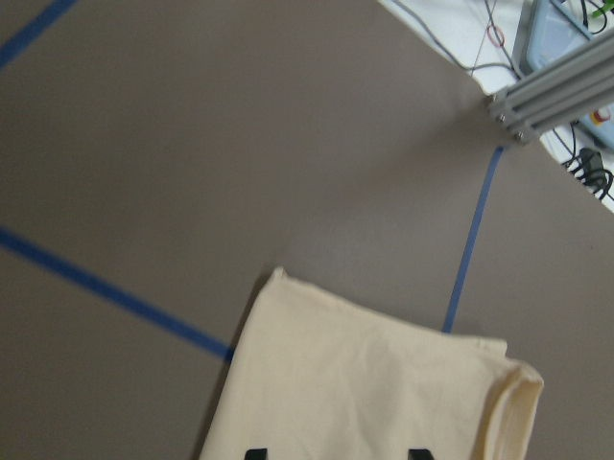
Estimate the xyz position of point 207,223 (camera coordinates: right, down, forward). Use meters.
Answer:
(-0.071, -0.006, 0.319)

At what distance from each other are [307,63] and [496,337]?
31.4 cm

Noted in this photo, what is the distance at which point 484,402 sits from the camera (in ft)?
1.323

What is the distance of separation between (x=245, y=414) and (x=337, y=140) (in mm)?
236

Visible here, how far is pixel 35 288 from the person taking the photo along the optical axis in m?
0.258

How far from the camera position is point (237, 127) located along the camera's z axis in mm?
350

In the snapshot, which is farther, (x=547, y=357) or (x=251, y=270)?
(x=547, y=357)

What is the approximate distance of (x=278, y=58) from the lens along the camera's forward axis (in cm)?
38.6

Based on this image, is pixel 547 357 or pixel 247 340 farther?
pixel 547 357

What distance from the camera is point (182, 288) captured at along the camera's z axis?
299 millimetres

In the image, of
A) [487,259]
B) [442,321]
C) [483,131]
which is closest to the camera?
[442,321]

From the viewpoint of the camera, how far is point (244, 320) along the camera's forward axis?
315mm

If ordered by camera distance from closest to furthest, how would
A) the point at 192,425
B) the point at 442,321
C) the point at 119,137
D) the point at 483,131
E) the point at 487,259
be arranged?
the point at 192,425, the point at 119,137, the point at 442,321, the point at 487,259, the point at 483,131

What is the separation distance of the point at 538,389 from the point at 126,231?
0.405 metres

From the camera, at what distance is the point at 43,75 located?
0.289 meters

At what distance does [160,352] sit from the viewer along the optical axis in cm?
28.3

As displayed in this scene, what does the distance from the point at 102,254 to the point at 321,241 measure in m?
0.163

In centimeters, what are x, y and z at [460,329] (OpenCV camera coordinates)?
(14.2, 8.9, 41.3)

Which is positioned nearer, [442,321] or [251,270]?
[251,270]

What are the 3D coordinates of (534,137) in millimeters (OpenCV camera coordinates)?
(258, -108, 506)

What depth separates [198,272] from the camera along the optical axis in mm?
307

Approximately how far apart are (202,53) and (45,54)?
11.0cm

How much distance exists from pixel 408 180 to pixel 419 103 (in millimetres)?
93
